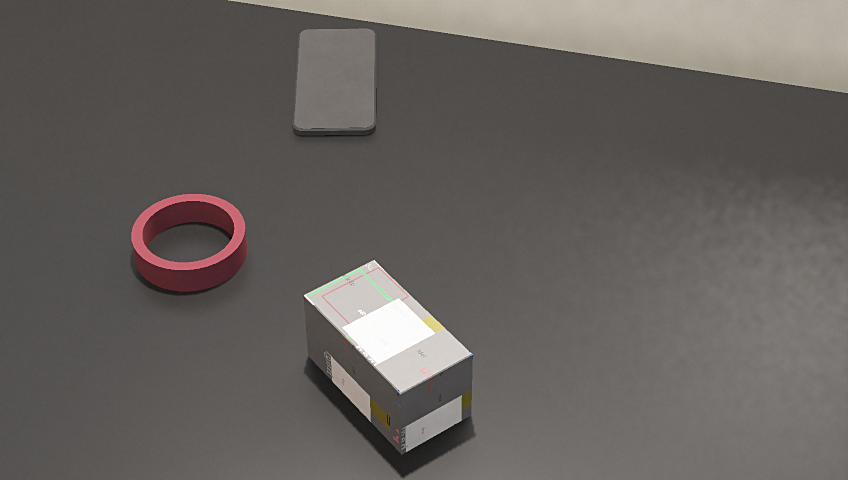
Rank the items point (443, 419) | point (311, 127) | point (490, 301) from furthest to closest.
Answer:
point (311, 127) → point (490, 301) → point (443, 419)

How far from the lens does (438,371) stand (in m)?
1.21

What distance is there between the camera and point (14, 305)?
1358 millimetres

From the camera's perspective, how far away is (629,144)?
4.944 ft

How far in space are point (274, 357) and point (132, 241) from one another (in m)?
0.17

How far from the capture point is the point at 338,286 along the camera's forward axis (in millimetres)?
1276

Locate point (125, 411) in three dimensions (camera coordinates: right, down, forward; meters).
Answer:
(-0.227, 0.130, 1.273)

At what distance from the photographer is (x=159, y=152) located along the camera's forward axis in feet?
4.92

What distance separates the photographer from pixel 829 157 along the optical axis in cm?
149.3

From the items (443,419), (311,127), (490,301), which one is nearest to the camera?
(443,419)

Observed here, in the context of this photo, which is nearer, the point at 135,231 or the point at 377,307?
the point at 377,307

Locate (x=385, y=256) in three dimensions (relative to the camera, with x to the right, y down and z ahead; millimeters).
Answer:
(-32, 14, 1399)

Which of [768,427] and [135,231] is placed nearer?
[768,427]

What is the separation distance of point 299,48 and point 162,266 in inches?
13.09

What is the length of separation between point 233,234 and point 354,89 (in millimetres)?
236

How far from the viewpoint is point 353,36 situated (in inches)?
63.61

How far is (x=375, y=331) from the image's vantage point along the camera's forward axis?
124.0 centimetres

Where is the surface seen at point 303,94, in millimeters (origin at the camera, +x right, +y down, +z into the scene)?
(-111, -134, 1549)

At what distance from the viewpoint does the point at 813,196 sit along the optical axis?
1.45 metres

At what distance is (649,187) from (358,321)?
344mm

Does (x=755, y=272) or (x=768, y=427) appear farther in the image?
(x=755, y=272)

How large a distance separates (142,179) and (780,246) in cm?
55.4

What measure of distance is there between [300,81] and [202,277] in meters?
0.28
